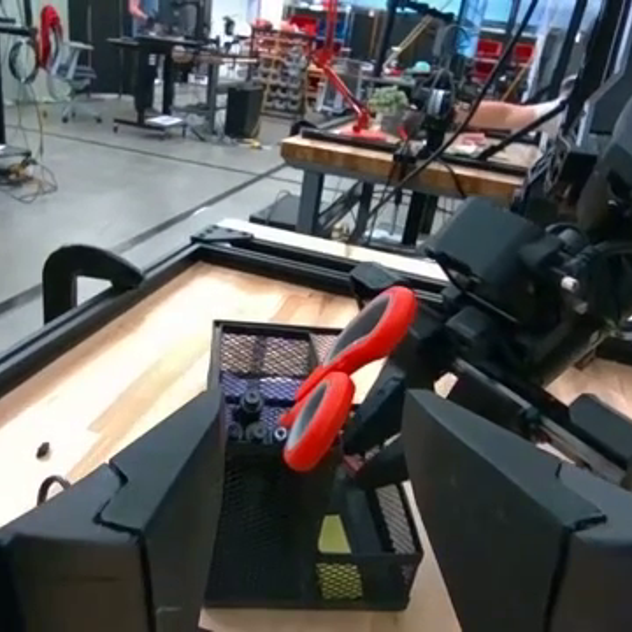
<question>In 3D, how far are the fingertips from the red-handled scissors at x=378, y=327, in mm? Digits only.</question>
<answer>101</answer>
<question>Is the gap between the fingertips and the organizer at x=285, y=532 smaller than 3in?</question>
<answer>No</answer>
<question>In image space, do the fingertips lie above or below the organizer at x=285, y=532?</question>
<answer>Above</answer>
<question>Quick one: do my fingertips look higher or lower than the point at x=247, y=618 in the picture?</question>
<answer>Higher</answer>
